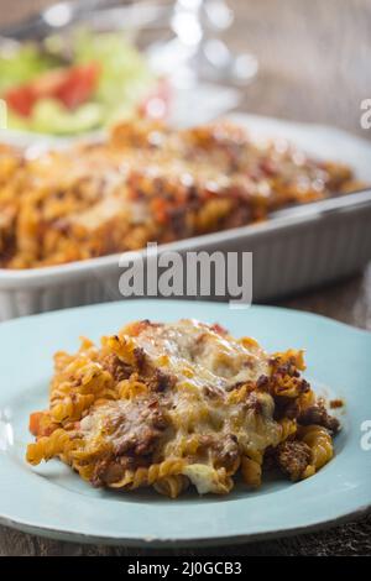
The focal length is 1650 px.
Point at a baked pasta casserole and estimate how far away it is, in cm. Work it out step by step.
Pixel: (181, 412)
Edges: (32, 414), (336, 419)
Size in the image = sqrt((336 - 32)^2 + (419 - 414)^2) = 304 px
Actual size ≈ 13.5 cm
Distance from the camera = focal length * actual size / size in the image = 1650 * 13.5 / 304 = 73.3 cm
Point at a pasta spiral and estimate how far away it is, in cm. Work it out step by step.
Pixel: (317, 446)
Edges: (314, 424), (319, 469)
Size in the image = sqrt((319 - 314)^2 + (469 - 424)^2) = 45 px
Actual size ≈ 2.0 cm
Distance from the camera = focal length * actual size / size in the image = 1650 * 2.0 / 45 = 73.3 cm
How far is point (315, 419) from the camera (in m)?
0.752
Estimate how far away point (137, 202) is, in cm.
101.9
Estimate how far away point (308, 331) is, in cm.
84.7
